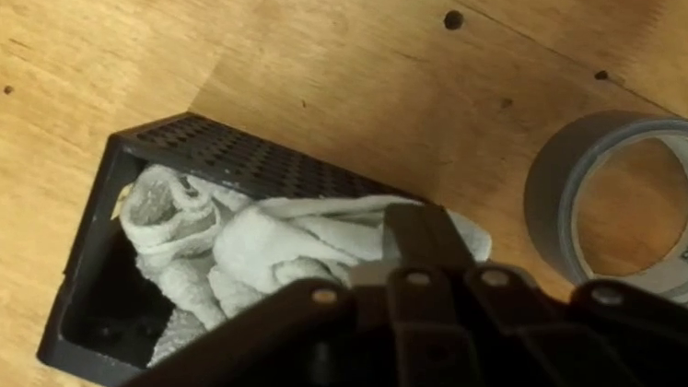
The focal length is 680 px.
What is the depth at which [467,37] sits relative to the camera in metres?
0.335

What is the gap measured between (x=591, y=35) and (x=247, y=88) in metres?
0.172

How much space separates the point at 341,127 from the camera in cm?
34.1

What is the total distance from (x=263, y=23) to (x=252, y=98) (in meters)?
0.037

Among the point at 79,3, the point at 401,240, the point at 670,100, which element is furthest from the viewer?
the point at 670,100

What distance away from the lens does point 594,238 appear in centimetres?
35.8

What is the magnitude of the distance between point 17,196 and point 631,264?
0.318 metres

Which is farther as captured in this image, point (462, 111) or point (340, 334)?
point (462, 111)

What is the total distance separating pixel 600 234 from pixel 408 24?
5.73 inches

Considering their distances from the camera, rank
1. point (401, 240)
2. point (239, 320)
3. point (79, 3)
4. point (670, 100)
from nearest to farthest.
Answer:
point (239, 320)
point (401, 240)
point (79, 3)
point (670, 100)

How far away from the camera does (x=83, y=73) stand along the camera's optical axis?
1.080 ft

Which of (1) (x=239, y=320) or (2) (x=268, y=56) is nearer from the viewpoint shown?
(1) (x=239, y=320)

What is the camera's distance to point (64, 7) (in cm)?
32.3

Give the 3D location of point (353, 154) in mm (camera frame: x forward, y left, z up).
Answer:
(343, -4, 20)

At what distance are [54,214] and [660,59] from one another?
31.5 centimetres

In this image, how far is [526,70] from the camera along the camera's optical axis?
33.9 cm

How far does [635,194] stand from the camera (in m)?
0.355

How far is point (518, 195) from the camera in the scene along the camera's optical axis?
1.154 ft

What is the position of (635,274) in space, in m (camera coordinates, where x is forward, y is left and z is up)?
(0.360, -0.148, -0.041)

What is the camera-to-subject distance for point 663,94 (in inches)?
13.58

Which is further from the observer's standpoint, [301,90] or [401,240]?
[301,90]

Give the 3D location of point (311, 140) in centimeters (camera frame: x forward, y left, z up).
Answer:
(34.1, 1.7, 2.7)
